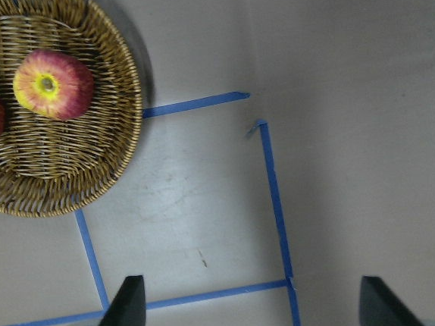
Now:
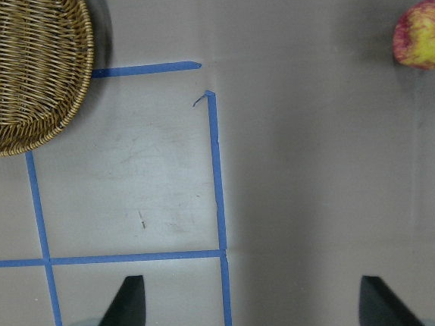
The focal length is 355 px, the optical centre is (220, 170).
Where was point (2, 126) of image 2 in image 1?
[46, 181]
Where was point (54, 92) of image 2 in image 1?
[98, 139]
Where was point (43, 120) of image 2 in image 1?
[90, 169]
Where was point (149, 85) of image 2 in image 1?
[197, 120]
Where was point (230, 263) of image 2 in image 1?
[297, 290]
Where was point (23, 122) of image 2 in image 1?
[69, 174]
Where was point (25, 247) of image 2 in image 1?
[82, 300]
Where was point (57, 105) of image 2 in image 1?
[102, 152]
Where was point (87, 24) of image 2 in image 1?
[132, 69]
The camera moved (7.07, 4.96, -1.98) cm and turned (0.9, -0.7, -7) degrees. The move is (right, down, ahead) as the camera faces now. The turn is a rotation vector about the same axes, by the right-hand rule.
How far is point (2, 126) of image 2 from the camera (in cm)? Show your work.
Match in image 1: (46, 181)
Lens distortion: small
Without the rotation = (46, 181) rotated by (-0.9, 0.7, 7) degrees = (51, 166)
Shift in x = 51 - 2 = 49 px
Pixels from centre = 51 - 220 = -169 px
Depth = (focal length * move right - pixels from centre * move ahead) / shift = (355 * 7.07 - (-169) * (-1.98)) / 49 = (2509.85 - 334.62) / 49 = 2175.23 / 49 = 44.4 cm
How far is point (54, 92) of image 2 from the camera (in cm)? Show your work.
Match in image 1: (98, 139)
Lens distortion: small
Without the rotation = (98, 139) rotated by (-0.9, 0.7, 7) degrees = (107, 130)
Shift in x = 107 - 54 = 53 px
Pixels from centre = 107 - 220 = -113 px
Depth = (focal length * move right - pixels from centre * move ahead) / shift = (355 * 7.07 - (-113) * (-1.98)) / 53 = (2509.85 - 223.74) / 53 = 2286.11 / 53 = 43.1 cm
